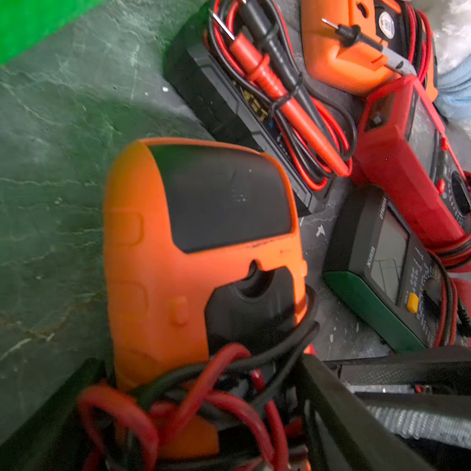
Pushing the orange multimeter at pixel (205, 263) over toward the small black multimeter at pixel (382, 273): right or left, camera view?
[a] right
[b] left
a
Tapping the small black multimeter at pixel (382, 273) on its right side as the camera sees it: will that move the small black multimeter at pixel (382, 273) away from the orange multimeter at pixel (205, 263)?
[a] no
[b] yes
a
